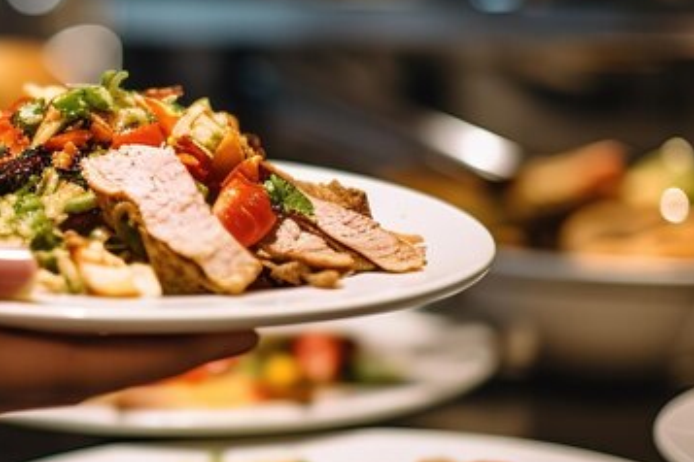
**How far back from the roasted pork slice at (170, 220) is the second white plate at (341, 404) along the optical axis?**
274 mm

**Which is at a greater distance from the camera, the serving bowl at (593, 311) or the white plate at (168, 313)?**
the serving bowl

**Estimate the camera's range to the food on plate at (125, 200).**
810 mm

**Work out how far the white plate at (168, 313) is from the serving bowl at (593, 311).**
469 mm

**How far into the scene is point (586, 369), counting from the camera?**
1160 mm

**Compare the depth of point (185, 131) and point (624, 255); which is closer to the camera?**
point (185, 131)

